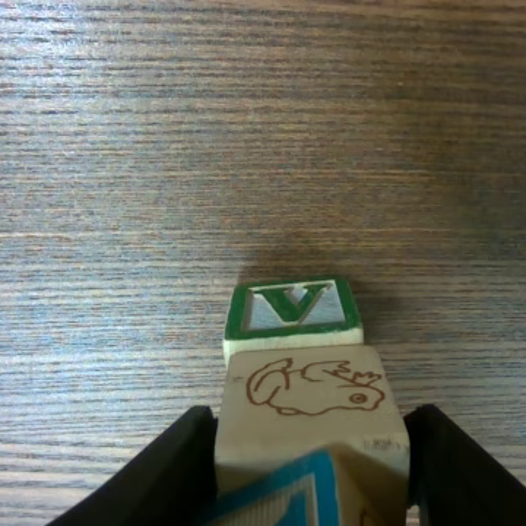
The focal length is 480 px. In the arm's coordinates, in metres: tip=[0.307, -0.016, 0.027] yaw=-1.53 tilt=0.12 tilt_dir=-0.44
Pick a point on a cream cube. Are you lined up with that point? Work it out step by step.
Cream cube: pixel (310, 406)
Where the gripper would land: (307, 333)
Error right in the picture ≈ -0.002 m
Error up in the picture ≈ 0.012 m, after correcting for the viewing angle (in raw pixels, the point is below the landing spot)
Picture right, in the arm's axes = (cos(yaw), sin(yaw)) = (cos(-1.53), sin(-1.53)) = (0.041, -0.999)
Picture up, in the arm's axes = (-sin(yaw), cos(yaw)) = (0.999, 0.041)
Move = error right · picture right + error up · picture up = -0.002 · (0.041, -0.999) + 0.012 · (0.999, 0.041) = (0.012, 0.002) m
New position = tip + move = (0.307, -0.016) + (0.012, 0.002) = (0.319, -0.014) m
Distance to move = √(0.012² + 0.002²) = 0.012 m
Lined up (within 0.02 m)? 0.012 < 0.02, so yes
